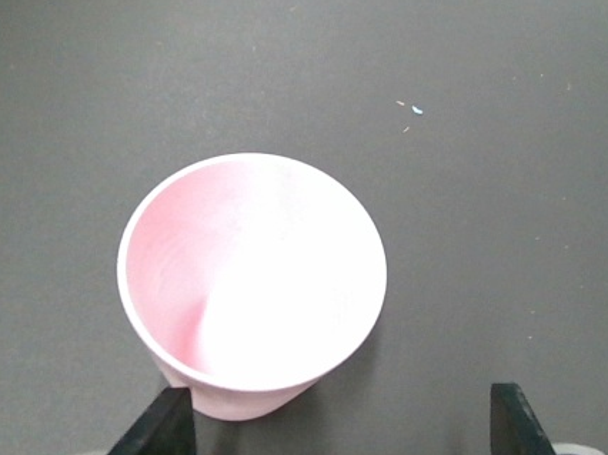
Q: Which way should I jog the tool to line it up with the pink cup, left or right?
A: left
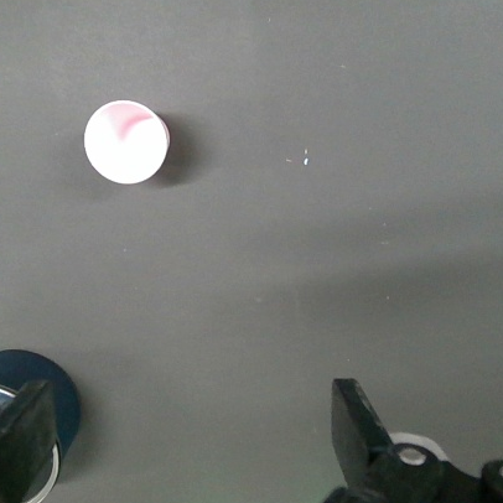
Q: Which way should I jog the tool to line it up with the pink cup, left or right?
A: left
